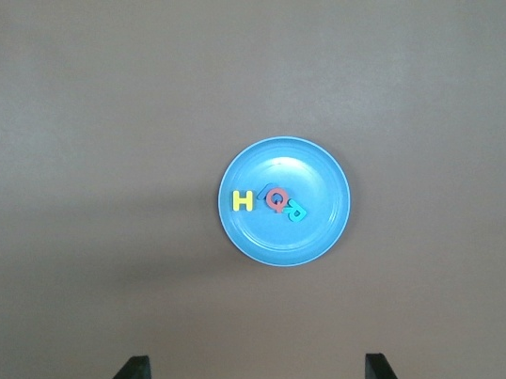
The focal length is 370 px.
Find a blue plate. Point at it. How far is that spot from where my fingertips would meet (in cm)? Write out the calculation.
Where the fingertips would meet: pixel (259, 359), depth ≈ 16.4 cm
Blue plate: pixel (286, 243), depth ≈ 57.6 cm
Forward = object depth − fingertip depth = 57.6 − 16.4 = 41.2 cm
Right of the fingertips ≈ 1.6 cm
Down from the fingertips ≈ -3.5 cm
Distance = √(forward² + right² + down²) = √(41.2² + 1.6² + (-3.5)²) = 41.4 cm
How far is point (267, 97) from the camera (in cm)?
53.4
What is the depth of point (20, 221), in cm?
56.9
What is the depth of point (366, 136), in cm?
55.0
